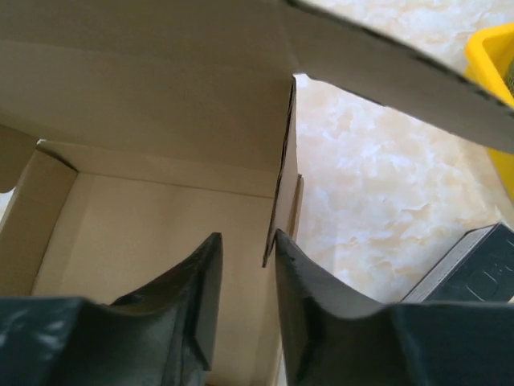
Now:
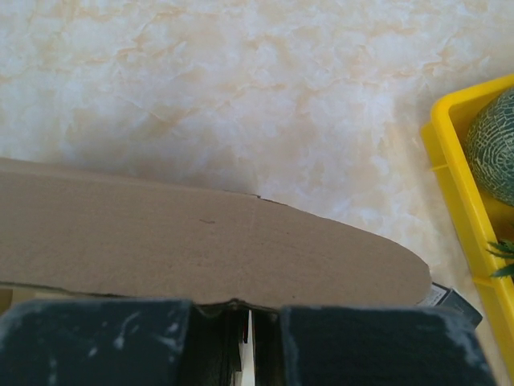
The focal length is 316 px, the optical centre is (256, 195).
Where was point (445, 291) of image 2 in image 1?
[491, 228]
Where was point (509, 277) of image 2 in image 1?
out of view
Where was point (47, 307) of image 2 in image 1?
on the gripper
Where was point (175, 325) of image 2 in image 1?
on the gripper
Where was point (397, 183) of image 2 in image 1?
[432, 134]
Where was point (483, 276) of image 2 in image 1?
out of view
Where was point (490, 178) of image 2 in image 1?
out of view
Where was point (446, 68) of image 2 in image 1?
hidden
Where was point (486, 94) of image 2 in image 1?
out of view
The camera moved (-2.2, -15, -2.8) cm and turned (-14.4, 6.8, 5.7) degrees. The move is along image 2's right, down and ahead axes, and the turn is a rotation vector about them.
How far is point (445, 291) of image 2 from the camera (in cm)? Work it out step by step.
Same point in image 1: (491, 228)
Lens distortion: small
Without the rotation = (491, 228) rotated by (14.4, -6.8, -5.7) degrees = (438, 128)
Shift in y = 128 - 291 = -163 px
Pixels from centre = 128 - 195 = -67 px
Depth = (focal length · move down - pixels from centre · move ahead) / shift = (316 · (-15) - (-67) · (-2.8)) / (-163) = (-4740 - 187.6) / (-163) = -4927.6 / (-163) = 30.2 cm
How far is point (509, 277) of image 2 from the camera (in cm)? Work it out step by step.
Same point in image 1: out of view, so can't triangulate
Estimated depth ≈ 27.7 cm
